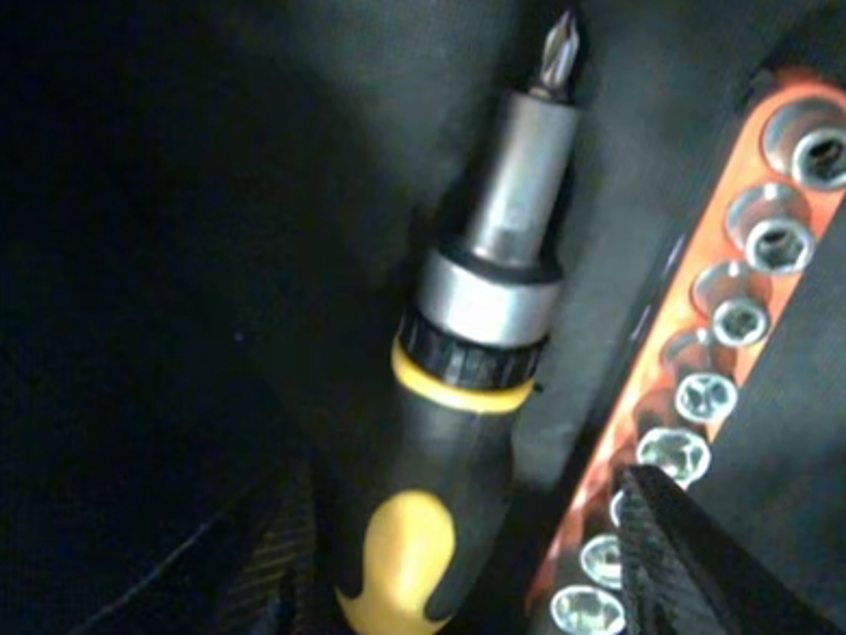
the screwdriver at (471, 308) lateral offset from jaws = 0.001 m to the right.
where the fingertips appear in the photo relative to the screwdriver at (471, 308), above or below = Below.
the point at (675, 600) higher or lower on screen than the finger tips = Lower.
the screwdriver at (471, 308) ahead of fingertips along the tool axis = 0.019 m.
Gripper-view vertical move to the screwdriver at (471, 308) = Up.
